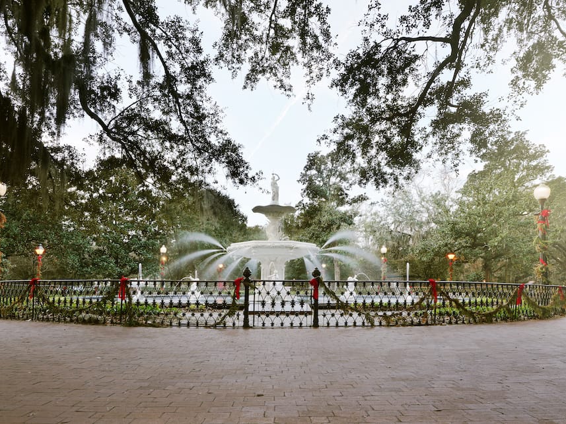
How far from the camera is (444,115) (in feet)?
28.1

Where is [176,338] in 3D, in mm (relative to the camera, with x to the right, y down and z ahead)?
(-2203, 2610, 7969)

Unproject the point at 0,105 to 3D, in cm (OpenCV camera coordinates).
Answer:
(-416, -156, 565)

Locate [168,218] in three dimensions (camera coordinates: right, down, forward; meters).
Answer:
(-2.92, 0.17, 9.90)

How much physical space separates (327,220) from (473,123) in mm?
26291

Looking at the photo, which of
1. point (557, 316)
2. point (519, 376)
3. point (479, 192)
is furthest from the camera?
point (479, 192)

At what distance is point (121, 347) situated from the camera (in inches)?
271

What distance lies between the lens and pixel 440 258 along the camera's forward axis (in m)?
31.9

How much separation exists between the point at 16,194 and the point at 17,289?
4.14 m

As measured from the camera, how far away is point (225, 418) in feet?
11.5

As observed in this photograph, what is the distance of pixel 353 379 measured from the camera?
4884 millimetres

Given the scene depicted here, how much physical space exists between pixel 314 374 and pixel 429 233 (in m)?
31.0

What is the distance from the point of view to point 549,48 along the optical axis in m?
7.58

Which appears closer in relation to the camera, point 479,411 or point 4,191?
point 479,411

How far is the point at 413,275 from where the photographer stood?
38316 millimetres

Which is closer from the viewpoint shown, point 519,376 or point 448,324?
point 519,376

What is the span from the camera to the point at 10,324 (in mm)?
9953

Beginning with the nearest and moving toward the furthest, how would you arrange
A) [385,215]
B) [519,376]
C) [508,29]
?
1. [519,376]
2. [508,29]
3. [385,215]

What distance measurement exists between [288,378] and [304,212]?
3192 cm

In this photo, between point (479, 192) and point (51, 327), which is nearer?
point (51, 327)

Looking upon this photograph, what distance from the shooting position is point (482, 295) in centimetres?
1170

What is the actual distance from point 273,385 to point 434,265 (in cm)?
3350

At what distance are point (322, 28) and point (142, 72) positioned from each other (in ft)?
12.0
